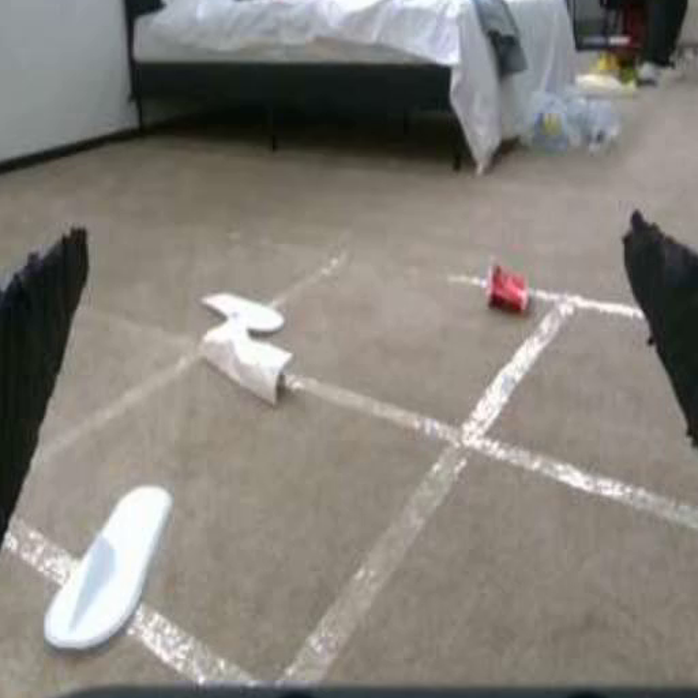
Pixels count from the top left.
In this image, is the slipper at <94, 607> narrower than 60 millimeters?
no
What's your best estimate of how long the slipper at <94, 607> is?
~251 millimeters
